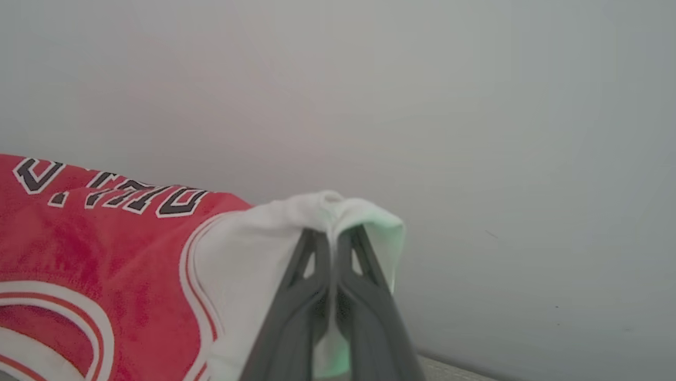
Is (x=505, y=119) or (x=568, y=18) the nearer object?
(x=568, y=18)

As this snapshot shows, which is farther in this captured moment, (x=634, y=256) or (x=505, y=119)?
(x=634, y=256)

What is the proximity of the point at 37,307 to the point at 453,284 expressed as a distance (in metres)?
0.339

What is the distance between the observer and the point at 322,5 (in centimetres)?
23.9

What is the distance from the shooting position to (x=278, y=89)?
0.281 meters

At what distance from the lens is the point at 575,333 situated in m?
0.407

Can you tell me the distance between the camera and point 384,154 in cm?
30.5

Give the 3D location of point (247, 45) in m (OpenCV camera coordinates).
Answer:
(-0.064, -0.103, 0.262)

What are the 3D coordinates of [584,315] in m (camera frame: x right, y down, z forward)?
(0.241, 0.122, 0.388)

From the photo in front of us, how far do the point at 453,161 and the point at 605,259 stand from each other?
6.58 inches

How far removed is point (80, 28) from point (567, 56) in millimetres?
344

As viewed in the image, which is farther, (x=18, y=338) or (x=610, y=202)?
(x=610, y=202)

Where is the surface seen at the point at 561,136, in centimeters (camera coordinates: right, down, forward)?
(15.9, -3.9, 27.4)

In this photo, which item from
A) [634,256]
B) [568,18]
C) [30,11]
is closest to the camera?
[568,18]

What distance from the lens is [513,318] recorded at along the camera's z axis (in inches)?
15.98

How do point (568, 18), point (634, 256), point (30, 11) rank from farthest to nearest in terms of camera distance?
point (634, 256), point (30, 11), point (568, 18)

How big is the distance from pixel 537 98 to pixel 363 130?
12.1 centimetres

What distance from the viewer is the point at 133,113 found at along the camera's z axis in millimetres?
313

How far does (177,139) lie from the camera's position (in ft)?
1.064

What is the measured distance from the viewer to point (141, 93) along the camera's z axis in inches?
11.79

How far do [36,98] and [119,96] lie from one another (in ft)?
0.282

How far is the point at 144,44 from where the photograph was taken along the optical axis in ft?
0.892

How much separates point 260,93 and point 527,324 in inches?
13.83
